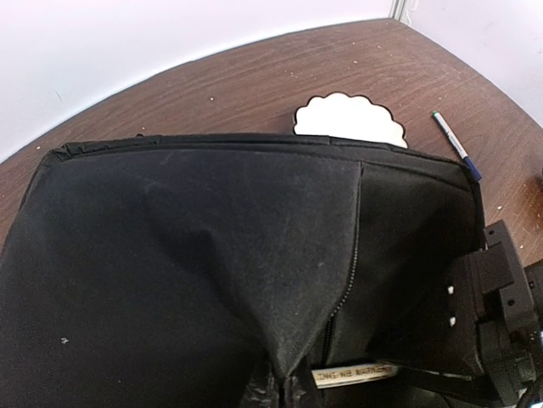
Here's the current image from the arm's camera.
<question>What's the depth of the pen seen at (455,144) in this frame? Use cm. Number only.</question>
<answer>36.7</answer>
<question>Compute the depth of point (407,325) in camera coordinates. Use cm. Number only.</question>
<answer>14.2</answer>
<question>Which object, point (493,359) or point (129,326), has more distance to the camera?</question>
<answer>point (129,326)</answer>
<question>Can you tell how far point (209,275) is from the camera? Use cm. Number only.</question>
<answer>16.2</answer>
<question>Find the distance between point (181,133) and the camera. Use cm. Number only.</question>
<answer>36.2</answer>
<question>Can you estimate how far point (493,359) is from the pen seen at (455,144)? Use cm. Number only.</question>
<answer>37.0</answer>
